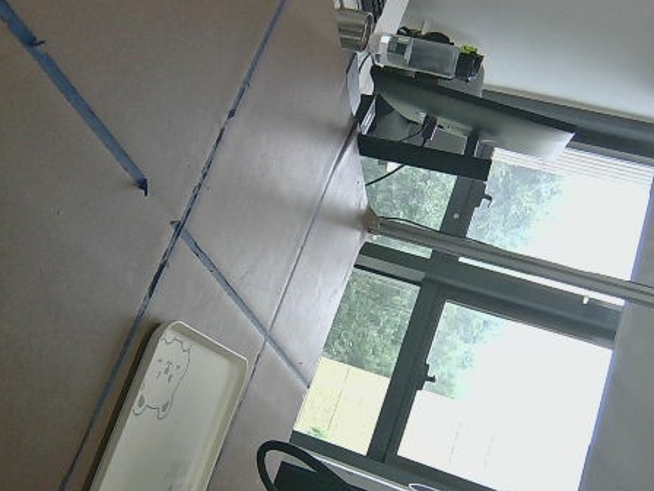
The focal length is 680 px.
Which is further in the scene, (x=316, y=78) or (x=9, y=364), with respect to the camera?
(x=316, y=78)

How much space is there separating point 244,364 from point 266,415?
254 millimetres

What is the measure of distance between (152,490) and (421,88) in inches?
27.12

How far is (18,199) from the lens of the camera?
44.1cm

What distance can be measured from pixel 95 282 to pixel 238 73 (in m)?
0.278

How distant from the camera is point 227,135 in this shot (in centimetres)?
71.9

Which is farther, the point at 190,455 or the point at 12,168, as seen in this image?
the point at 190,455

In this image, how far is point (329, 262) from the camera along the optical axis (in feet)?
4.243

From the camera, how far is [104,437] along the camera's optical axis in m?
0.625

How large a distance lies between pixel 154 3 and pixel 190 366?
0.408 metres

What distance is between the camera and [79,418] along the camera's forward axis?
1.898ft

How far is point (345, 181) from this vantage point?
1.237 metres

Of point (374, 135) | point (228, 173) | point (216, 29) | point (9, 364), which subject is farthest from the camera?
point (374, 135)

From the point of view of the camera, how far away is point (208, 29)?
2.045ft

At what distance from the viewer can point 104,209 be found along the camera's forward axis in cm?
53.6

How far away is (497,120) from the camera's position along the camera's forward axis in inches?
42.53

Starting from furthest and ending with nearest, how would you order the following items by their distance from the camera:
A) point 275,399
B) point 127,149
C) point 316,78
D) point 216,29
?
point 275,399 → point 316,78 → point 216,29 → point 127,149

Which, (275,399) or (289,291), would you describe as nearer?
(289,291)

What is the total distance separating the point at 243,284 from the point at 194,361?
0.134 m

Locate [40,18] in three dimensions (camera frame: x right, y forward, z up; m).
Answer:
(-0.177, 0.422, 0.140)

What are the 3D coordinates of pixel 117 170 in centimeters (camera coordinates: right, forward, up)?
(-16.7, 54.1, 6.0)

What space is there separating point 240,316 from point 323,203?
1.031 ft

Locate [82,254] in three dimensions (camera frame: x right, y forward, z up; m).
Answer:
(-0.190, 0.523, -0.007)
